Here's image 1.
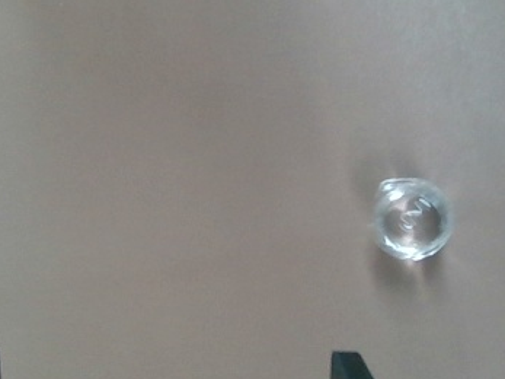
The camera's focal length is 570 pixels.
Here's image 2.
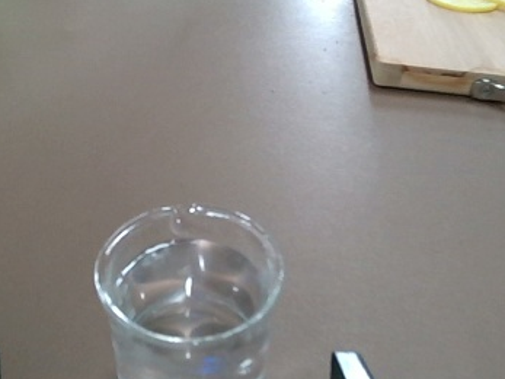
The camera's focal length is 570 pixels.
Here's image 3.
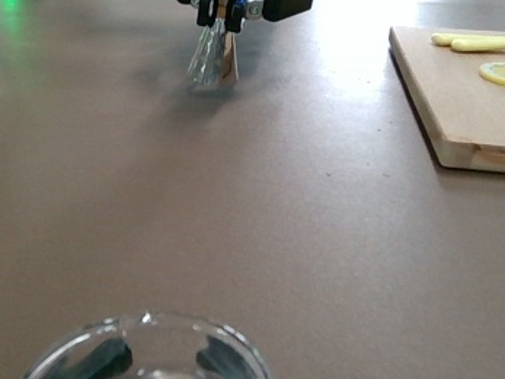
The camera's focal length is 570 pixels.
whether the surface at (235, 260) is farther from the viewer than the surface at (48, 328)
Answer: yes
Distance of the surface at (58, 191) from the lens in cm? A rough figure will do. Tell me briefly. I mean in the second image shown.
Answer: 26cm, roughly.
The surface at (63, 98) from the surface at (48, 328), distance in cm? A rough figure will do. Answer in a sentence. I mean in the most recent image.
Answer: That's roughly 26cm.
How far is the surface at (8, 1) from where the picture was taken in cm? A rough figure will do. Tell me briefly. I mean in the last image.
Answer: About 82cm.
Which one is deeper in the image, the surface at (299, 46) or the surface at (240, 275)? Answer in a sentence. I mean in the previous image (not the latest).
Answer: The surface at (299, 46) is deeper.
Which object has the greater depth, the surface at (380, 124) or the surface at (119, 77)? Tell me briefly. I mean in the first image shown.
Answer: the surface at (119, 77)
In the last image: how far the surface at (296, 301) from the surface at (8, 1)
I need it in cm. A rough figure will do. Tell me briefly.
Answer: Just about 78cm.
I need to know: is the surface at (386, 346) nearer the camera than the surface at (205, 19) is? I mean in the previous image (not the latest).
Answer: yes
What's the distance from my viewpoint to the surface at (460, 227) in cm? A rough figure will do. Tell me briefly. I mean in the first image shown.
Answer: About 40cm.
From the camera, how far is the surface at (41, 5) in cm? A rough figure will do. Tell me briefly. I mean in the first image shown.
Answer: Depth: 54cm.
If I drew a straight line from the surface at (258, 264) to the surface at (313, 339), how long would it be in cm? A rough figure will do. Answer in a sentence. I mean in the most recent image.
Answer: I get 5cm.
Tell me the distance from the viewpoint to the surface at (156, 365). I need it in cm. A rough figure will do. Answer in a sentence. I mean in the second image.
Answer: The surface at (156, 365) sits about 15cm away.
